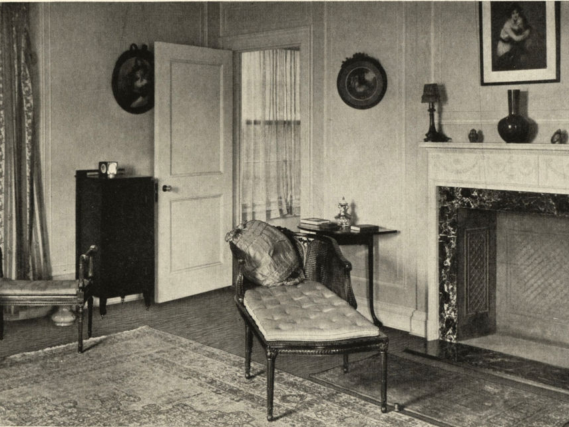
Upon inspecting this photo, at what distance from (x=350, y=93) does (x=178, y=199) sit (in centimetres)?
185

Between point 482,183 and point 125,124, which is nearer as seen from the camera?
point 482,183

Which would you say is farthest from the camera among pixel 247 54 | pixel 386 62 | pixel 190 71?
pixel 247 54

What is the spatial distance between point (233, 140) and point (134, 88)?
111cm

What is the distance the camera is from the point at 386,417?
3.70m

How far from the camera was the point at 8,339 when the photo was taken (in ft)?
16.8

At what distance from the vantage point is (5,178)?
18.1 ft

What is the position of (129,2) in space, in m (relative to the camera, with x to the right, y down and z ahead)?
(-1.36, -1.85, 6.23)

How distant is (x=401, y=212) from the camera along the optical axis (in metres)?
5.41

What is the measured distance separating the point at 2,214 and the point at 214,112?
2144 mm

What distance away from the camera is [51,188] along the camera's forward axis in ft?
19.0

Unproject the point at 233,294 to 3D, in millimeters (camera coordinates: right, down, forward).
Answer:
(-472, 758, 6617)

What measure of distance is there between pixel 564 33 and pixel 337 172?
6.87 ft

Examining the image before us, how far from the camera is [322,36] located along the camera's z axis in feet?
19.2

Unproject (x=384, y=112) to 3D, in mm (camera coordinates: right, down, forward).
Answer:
(773, -778, 5450)

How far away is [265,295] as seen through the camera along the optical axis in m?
4.20

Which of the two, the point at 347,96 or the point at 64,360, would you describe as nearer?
the point at 64,360

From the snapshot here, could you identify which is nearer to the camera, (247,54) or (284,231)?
(284,231)

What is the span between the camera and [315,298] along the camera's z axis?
4.14m

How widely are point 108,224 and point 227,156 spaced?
1478 millimetres

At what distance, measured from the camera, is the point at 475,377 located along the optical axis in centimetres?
433

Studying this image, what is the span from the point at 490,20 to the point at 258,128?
3.46 m

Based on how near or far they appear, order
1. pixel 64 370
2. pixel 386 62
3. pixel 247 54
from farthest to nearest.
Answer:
pixel 247 54, pixel 386 62, pixel 64 370
